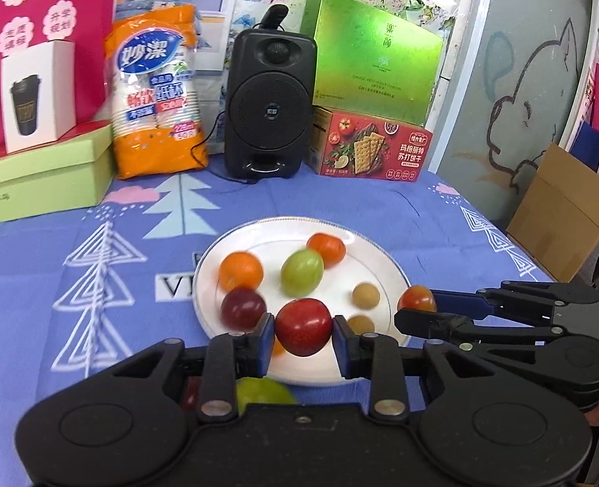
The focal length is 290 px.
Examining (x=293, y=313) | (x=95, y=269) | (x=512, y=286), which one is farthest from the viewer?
(x=95, y=269)

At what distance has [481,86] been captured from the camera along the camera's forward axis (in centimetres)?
58.5

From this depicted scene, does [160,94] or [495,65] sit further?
[495,65]

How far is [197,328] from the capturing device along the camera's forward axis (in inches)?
8.79

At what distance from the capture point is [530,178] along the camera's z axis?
0.946 meters

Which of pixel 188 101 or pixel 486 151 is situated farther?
pixel 486 151

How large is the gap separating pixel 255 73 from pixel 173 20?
0.177 m

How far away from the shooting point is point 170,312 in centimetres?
22.8

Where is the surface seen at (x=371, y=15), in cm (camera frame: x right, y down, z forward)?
(11.9, -38.6, 37.2)

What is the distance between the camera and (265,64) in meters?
0.339

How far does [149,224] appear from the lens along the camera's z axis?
31.5cm

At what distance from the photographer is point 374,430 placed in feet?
0.169

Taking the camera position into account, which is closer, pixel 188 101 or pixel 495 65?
pixel 188 101

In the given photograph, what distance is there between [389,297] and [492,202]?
92.3cm

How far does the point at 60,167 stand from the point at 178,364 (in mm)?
346

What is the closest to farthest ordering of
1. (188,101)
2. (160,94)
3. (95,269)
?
(95,269), (160,94), (188,101)

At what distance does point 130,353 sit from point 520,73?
108.8 centimetres

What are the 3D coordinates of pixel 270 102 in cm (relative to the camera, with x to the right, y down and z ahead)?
(-4.1, -19.4, 37.0)

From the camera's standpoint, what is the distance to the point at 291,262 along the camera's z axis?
10.01 inches

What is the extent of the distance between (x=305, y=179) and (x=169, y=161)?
0.212 meters

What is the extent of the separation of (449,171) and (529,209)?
1.539 ft

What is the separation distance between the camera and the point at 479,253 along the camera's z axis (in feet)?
1.307

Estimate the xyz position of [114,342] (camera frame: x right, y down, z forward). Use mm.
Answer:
(-148, 78, 192)
